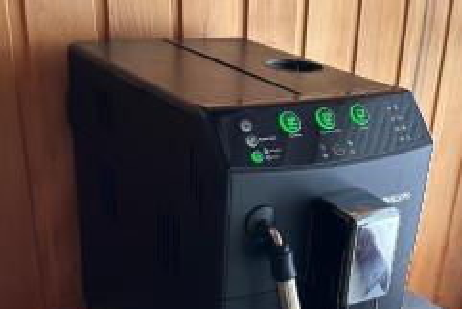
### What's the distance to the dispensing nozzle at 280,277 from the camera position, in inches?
That's 29.1in.

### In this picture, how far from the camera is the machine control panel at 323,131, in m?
0.760m from the camera.

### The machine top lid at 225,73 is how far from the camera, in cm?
84.8cm, roughly.

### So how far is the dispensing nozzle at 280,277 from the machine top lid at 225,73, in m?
That's roughly 0.210m.

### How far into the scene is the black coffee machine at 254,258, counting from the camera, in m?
0.760m, roughly.

